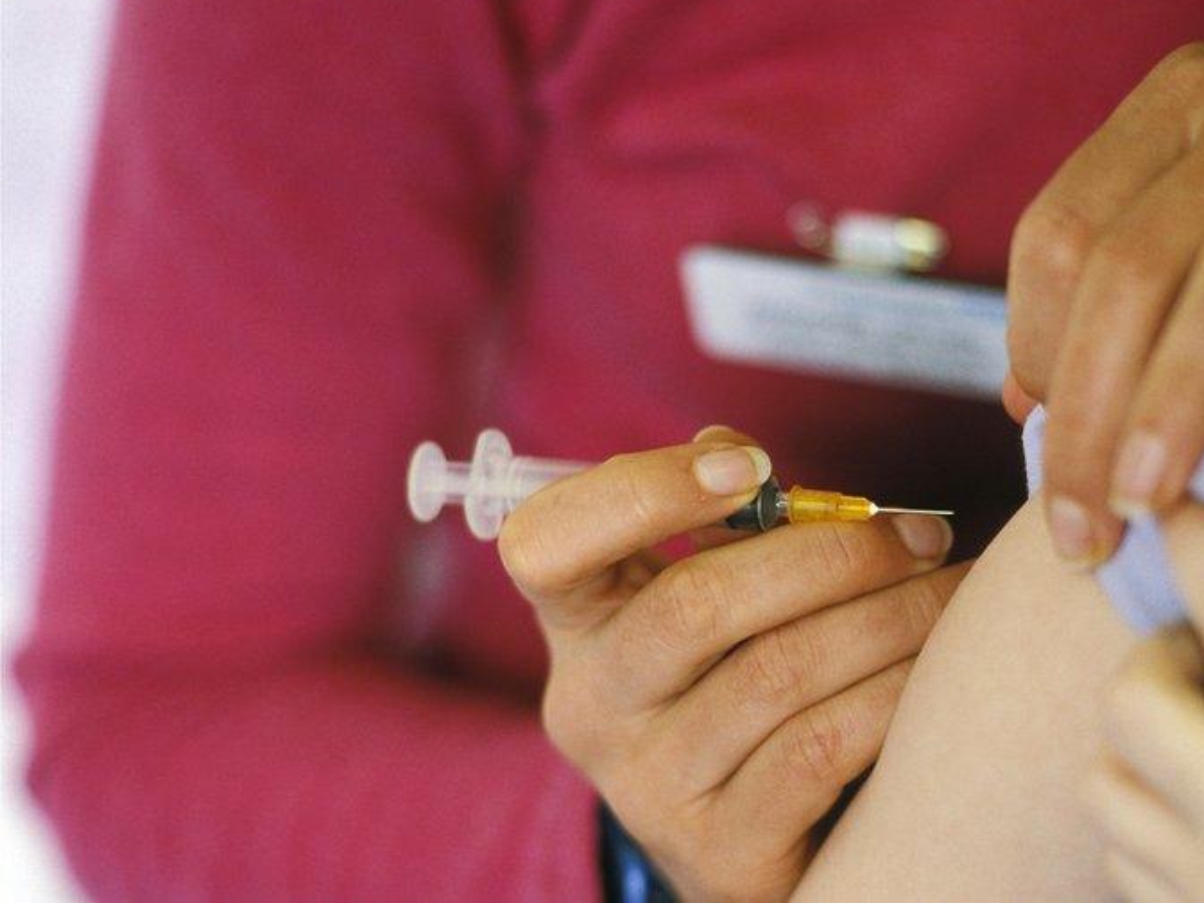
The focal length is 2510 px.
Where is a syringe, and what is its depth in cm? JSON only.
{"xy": [525, 477], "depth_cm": 49.8}
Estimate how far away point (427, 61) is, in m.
0.57
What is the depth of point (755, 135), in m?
0.56
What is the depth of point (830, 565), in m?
0.46
